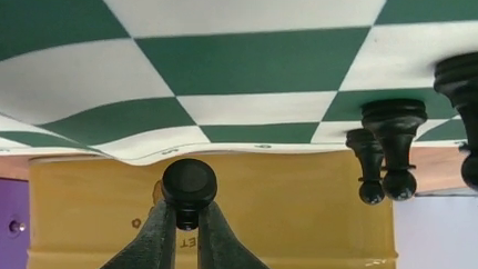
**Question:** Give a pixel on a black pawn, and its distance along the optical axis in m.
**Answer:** (189, 180), 0.129 metres

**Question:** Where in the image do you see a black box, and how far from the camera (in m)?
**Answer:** Not in view.

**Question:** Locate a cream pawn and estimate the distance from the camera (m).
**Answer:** Not in this picture.

